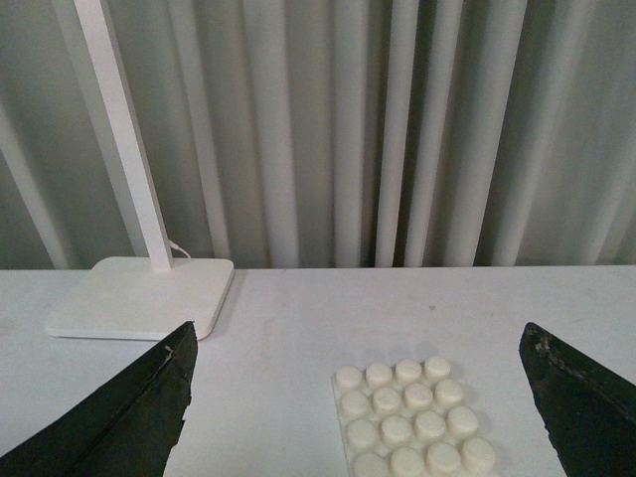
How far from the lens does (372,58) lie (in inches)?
19.49

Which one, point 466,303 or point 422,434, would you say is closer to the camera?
point 422,434

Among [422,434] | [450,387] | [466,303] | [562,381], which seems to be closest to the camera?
[562,381]

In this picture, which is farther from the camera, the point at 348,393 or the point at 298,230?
the point at 298,230

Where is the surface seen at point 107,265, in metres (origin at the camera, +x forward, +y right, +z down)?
(0.588, -0.315, 0.033)

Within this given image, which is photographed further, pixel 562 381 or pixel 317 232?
pixel 317 232

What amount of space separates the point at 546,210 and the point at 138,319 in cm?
59.9

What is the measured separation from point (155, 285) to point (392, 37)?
1.438ft

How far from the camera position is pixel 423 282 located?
1.882ft

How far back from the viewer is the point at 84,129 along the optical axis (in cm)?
56.3

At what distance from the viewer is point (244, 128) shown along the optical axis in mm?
556

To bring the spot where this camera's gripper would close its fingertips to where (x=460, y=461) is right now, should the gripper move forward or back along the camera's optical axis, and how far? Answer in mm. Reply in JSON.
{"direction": "forward", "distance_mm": 234}

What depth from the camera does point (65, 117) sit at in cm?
55.6

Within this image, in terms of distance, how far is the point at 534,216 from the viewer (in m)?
0.61

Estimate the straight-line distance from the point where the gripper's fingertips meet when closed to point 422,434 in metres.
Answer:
0.31

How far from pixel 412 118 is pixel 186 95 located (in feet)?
1.01

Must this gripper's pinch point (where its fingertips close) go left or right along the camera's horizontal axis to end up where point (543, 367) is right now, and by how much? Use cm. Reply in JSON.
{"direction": "right", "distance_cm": 4.4}

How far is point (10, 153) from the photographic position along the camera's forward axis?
55.6 centimetres

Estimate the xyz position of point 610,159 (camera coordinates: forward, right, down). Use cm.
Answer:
(54.9, 40.9, -11.8)

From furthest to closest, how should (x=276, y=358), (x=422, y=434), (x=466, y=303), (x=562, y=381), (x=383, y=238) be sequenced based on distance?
(x=383, y=238) > (x=466, y=303) > (x=276, y=358) > (x=422, y=434) > (x=562, y=381)

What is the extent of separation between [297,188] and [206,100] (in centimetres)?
17.5

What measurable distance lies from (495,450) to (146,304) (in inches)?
16.50

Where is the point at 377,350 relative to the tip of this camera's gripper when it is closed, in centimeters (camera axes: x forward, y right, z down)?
(35.3, 5.9, 10.0)

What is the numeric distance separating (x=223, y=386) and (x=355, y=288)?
231 millimetres

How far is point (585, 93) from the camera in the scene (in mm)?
517

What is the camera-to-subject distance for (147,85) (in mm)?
534

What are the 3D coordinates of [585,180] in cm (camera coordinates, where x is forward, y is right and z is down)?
(58.1, 39.6, -9.4)
